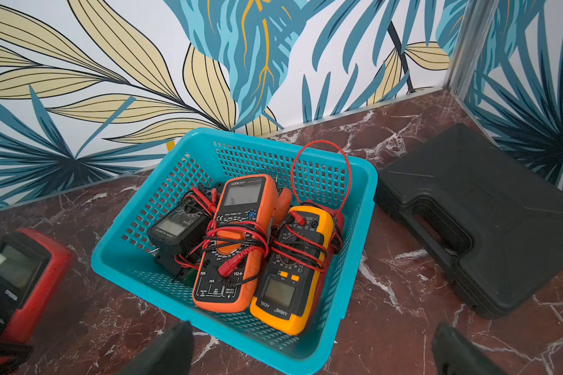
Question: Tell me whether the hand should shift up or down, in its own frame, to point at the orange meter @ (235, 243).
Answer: Down

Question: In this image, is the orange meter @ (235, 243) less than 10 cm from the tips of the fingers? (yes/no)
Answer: No

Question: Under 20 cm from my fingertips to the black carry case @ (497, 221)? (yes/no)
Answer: No

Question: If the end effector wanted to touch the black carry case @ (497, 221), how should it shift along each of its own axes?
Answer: Right by 24.9 cm; down by 9.0 cm; forward by 21.8 cm

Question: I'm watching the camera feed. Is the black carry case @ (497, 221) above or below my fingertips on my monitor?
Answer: Above

